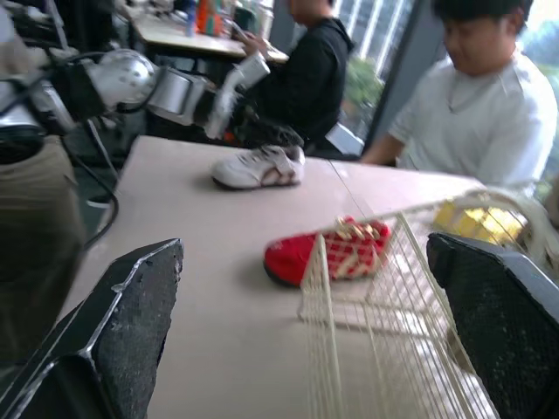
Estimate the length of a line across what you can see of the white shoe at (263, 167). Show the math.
Actual size ~ 15.3 cm
Edge pixels: (212, 171), (304, 164)
Size in pixels = sqrt((304 - 212)**2 + (171 - 164)**2) = 92 px
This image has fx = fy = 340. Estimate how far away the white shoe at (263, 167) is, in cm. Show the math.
Depth = focal length * actual size / size in pixels = 340 * 15.3 / 92 = 56.5 cm
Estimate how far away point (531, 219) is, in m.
0.213
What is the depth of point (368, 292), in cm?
38.7
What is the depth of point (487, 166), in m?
0.857
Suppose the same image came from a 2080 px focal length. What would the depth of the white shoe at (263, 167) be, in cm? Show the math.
Depth = focal length * actual size / size in pixels = 2080 * 15.3 / 92 = 345.9 cm
